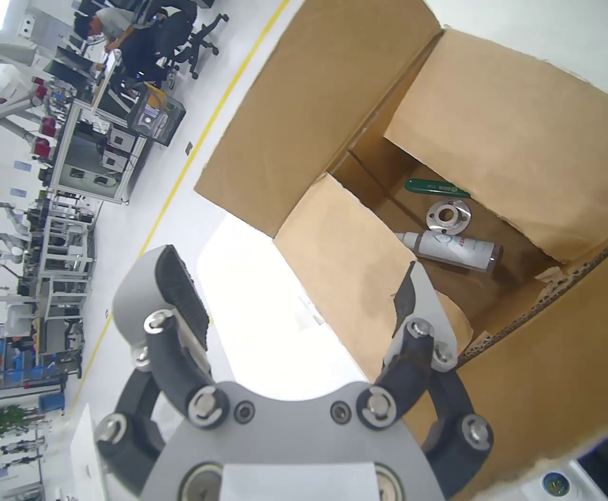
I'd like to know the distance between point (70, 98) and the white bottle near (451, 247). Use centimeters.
That's roughly 347.3 cm.

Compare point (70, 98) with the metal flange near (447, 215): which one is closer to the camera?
the metal flange near (447, 215)

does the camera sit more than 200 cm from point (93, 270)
yes

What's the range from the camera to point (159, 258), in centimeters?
The camera is 9.1 cm from point (159, 258).

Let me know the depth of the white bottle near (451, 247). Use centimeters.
I'd estimate 30.3 cm.

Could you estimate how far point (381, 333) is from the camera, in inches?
8.4 in or so.

